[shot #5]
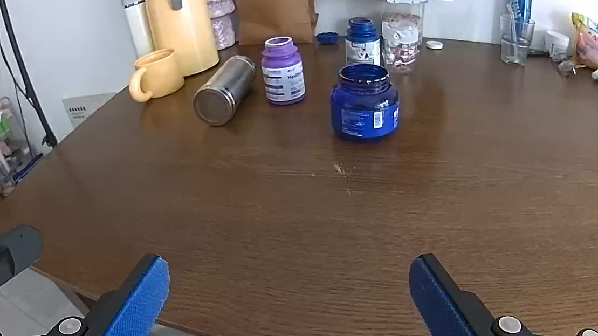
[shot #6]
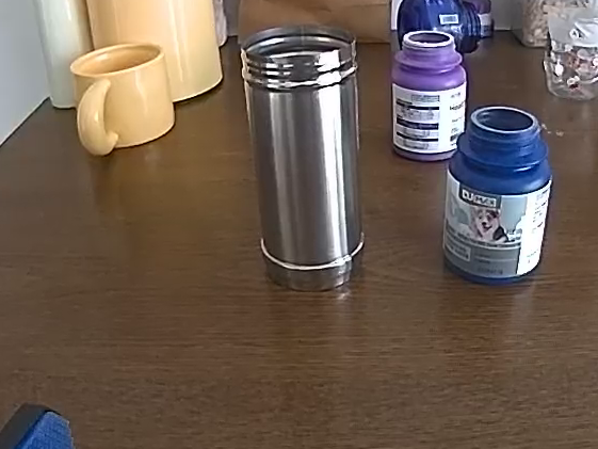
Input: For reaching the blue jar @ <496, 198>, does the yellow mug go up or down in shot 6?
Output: Down
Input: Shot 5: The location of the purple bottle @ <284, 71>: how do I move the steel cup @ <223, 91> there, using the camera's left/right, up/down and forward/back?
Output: Right 8.5 centimeters, up 3.4 centimeters, forward 2.4 centimeters
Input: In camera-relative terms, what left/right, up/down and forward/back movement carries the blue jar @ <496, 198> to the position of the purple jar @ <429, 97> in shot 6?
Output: Left 1.9 centimeters, up 8.6 centimeters, forward 14.8 centimeters
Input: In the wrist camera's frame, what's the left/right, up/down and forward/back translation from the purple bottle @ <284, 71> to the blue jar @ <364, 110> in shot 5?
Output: Right 9.5 centimeters, down 7.6 centimeters, back 10.6 centimeters
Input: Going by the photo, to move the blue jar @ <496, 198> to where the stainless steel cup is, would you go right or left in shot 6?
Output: Left
